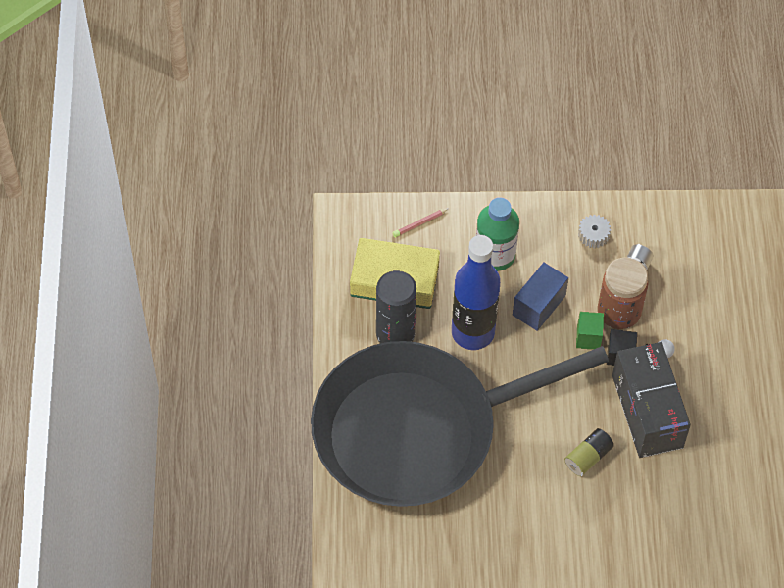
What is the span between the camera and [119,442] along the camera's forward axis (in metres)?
2.959

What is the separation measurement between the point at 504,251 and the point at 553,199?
0.487 feet

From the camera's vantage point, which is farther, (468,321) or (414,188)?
(414,188)

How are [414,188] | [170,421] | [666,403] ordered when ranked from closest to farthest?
[666,403] → [170,421] → [414,188]

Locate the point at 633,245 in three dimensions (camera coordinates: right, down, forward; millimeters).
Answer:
(335, -67, 2929)

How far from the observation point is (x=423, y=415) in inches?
111.15

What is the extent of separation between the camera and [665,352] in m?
2.853

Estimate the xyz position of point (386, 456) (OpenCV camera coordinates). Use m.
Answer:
(-0.007, 0.214, 2.793)

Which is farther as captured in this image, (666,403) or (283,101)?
(283,101)

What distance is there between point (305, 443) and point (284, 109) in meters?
0.669

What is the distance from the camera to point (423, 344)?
2.829m

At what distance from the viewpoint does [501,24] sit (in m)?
3.932

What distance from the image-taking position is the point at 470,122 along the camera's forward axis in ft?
12.551

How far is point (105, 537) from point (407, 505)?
40.7 cm

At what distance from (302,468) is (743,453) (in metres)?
0.923

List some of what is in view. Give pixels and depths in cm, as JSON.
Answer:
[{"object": "bottle", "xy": [475, 297], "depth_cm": 275.1}, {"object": "jar", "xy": [623, 293], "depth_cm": 280.6}]

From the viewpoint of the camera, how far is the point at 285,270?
3.672m

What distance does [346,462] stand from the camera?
9.149 feet
